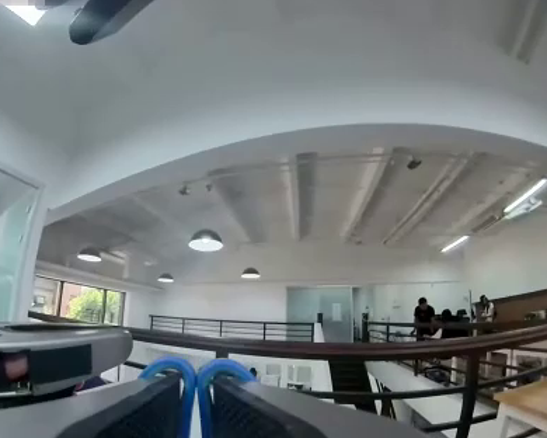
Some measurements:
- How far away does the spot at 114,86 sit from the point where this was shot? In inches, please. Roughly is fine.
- Around 78 in.
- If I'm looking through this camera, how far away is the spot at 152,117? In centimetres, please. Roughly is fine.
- Maybe 178 cm.
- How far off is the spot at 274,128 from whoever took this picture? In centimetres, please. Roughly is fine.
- 141 cm or so.
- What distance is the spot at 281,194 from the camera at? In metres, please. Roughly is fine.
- About 4.90 m from the camera.
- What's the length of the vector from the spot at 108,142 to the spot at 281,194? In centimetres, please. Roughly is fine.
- They're about 361 cm apart.
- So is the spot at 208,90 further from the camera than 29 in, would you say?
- Yep.
